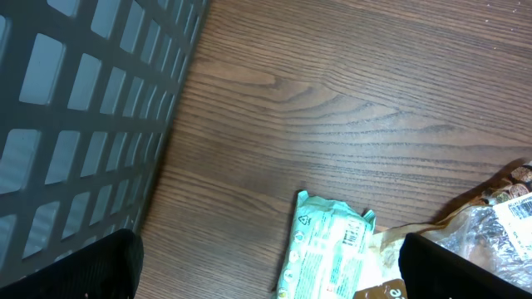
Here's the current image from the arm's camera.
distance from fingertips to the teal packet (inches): 7.1
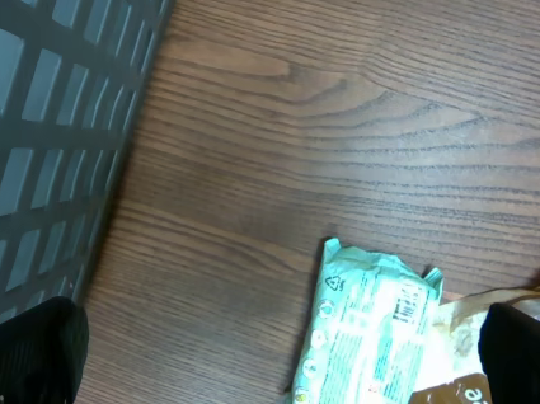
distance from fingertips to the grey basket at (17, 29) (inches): 4.7
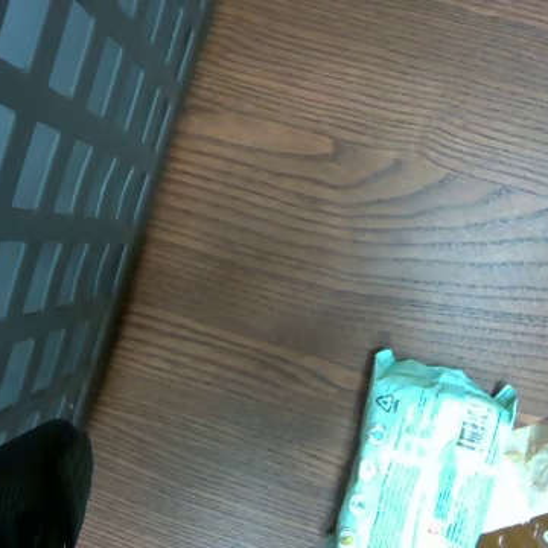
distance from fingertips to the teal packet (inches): 7.1
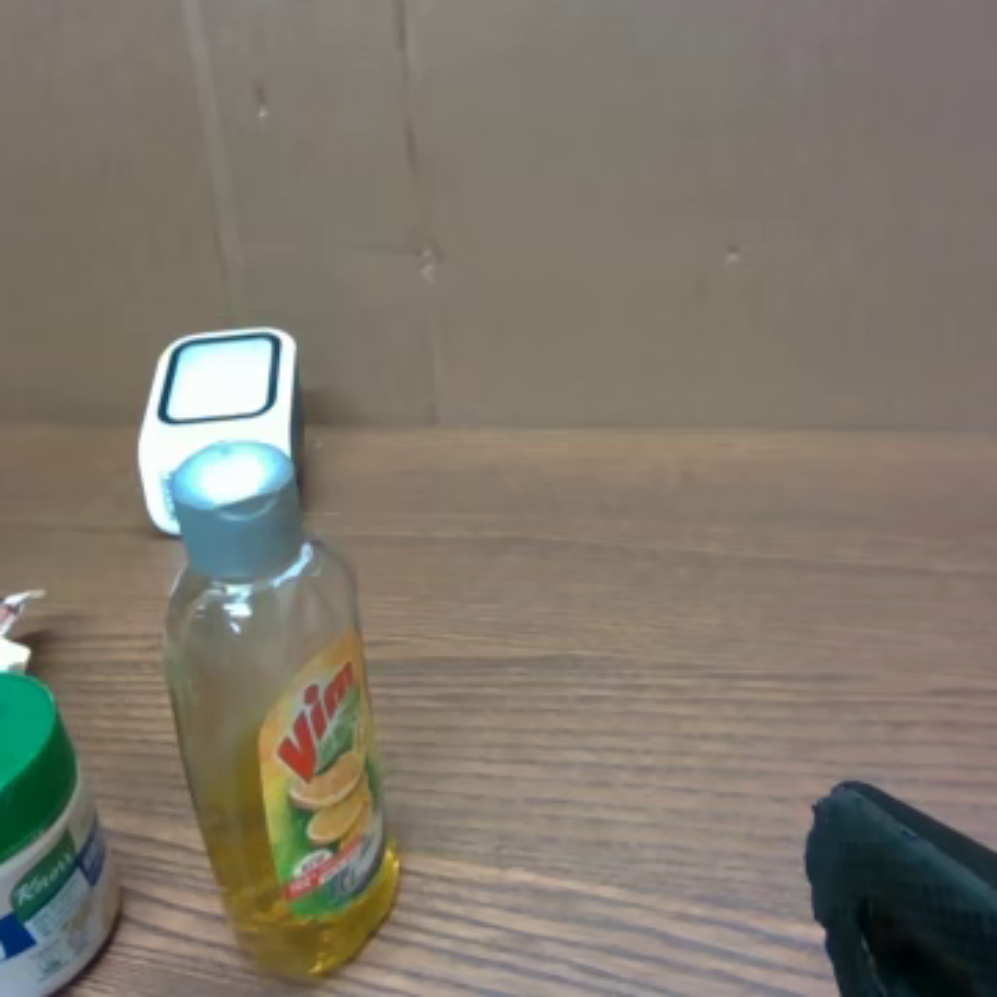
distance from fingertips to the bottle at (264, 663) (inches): 5.2
